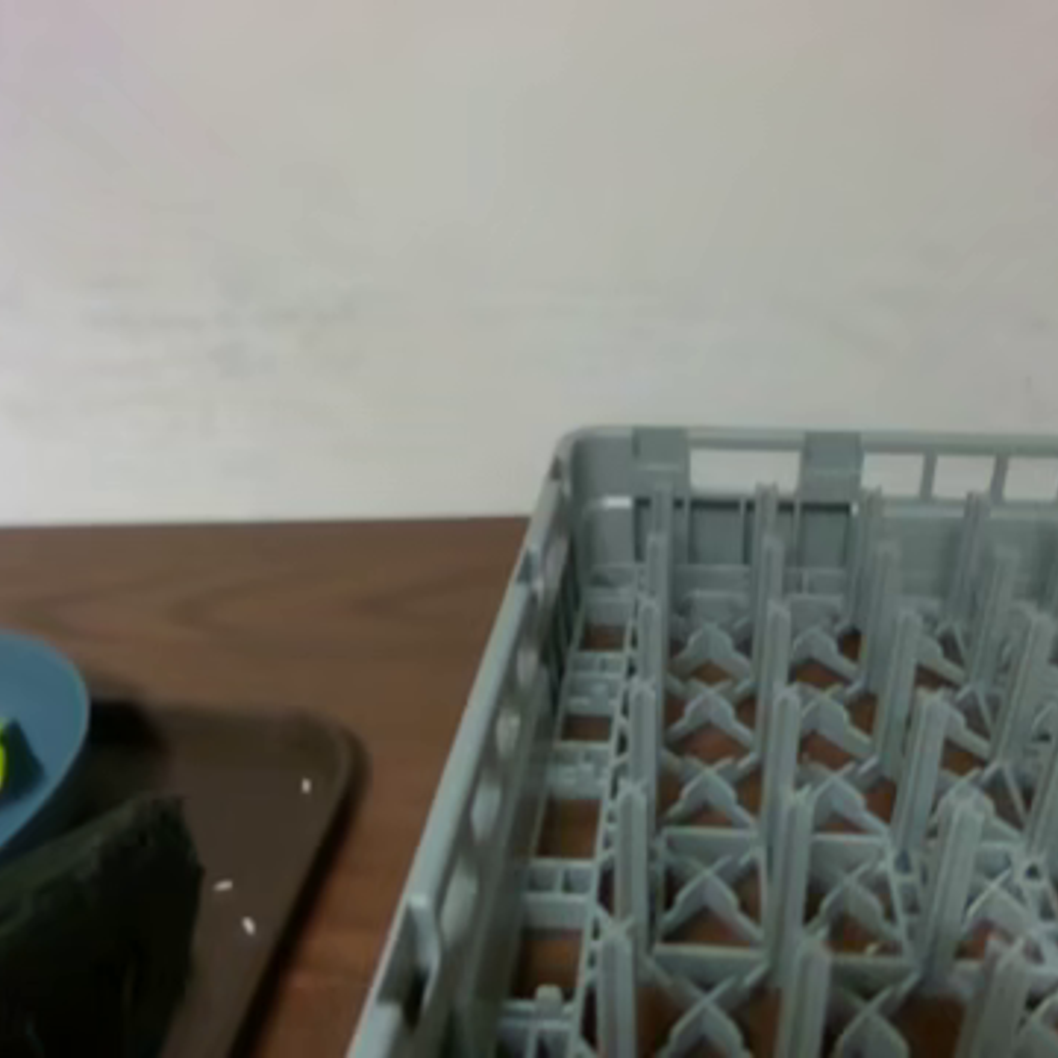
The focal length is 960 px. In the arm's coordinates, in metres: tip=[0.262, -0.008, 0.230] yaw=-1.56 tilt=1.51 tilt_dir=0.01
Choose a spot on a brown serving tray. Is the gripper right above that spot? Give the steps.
Brown serving tray: at (260, 768)
Spot straight below the gripper: below the image
Error right in the image: about -0.187 m
Error up in the image: about 0.266 m
Image right, in the arm's axes = (cos(yaw), sin(yaw)) = (cos(-1.56), sin(-1.56)) = (0.011, -1.000)
Image up, in the arm's axes = (-sin(yaw), cos(yaw)) = (1.000, 0.011)
Move = error right * image right + error up * image up = -0.187 * (0.011, -1.000) + 0.266 * (1.000, 0.011) = (0.264, 0.190) m
New position = tip + move = (0.262, -0.008) + (0.264, 0.190) = (0.526, 0.182) m
Distance to move = sqrt(0.264^2 + 0.190^2) = 0.325 m
Lined up (within 0.02 m)? 0.325 >= 0.02, so no
